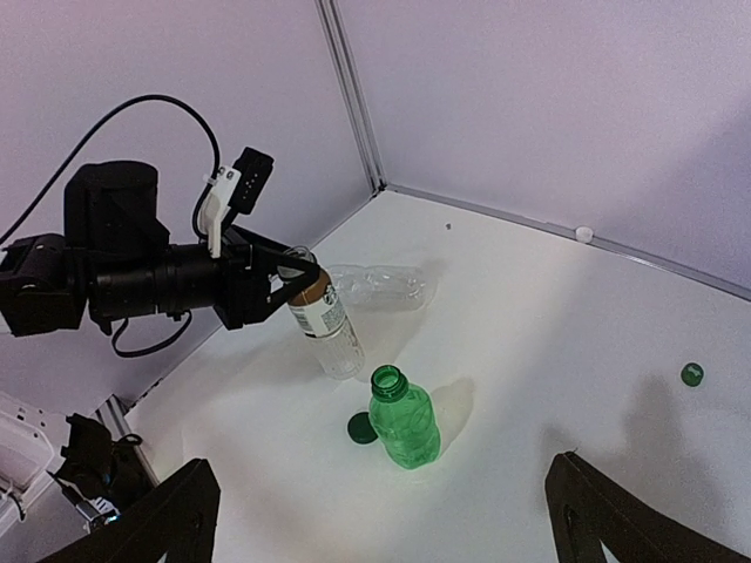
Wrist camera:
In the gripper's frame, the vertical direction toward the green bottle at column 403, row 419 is down.
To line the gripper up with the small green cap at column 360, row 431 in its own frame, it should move 1.9 centimetres left and 27.0 centimetres down.
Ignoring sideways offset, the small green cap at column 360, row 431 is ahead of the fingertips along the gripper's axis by 27.9 centimetres.
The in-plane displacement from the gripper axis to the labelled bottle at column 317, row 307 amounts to 5.9 centimetres left and 10.4 centimetres down.
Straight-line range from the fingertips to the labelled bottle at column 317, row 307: 31.2 centimetres.
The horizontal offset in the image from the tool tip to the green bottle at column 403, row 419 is 2.3 centimetres right.
